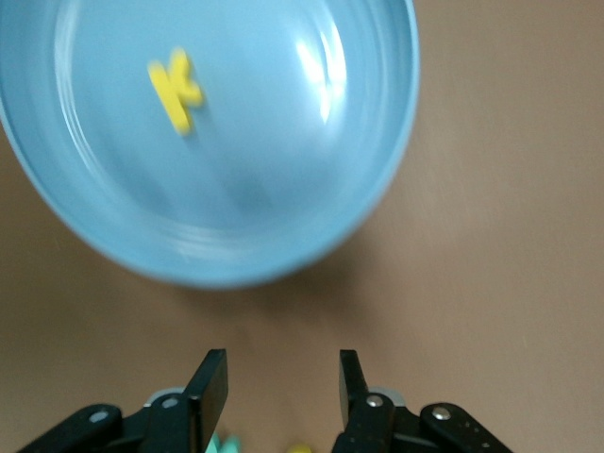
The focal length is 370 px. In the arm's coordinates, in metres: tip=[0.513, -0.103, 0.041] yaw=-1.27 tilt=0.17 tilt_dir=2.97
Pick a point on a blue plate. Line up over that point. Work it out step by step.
Blue plate: at (290, 153)
Where the gripper would land: (294, 314)
Error right in the picture ≈ 0.001 m
Error up in the picture ≈ 0.094 m
Picture right, in the arm's axes = (cos(yaw), sin(yaw)) = (cos(-1.27), sin(-1.27)) = (0.296, -0.955)
Picture up, in the arm's axes = (-sin(yaw), cos(yaw)) = (0.955, 0.296)
Move = error right * picture right + error up * picture up = 0.001 * (0.296, -0.955) + 0.094 * (0.955, 0.296) = (0.090, 0.027) m
New position = tip + move = (0.513, -0.103) + (0.090, 0.027) = (0.603, -0.076) m
Length of the move = sqrt(0.090^2 + 0.027^2) = 0.094 m
Lined up before the move (within 0.02 m)? 0.094 >= 0.02, so no
